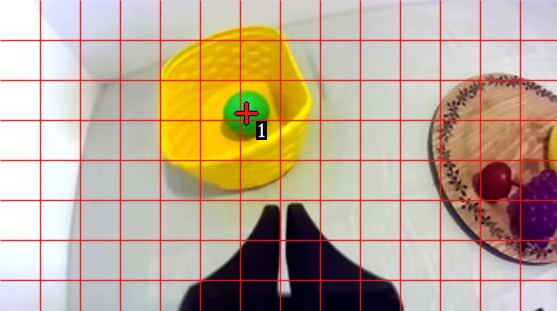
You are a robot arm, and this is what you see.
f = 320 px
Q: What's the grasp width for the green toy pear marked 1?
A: 6.5cm.
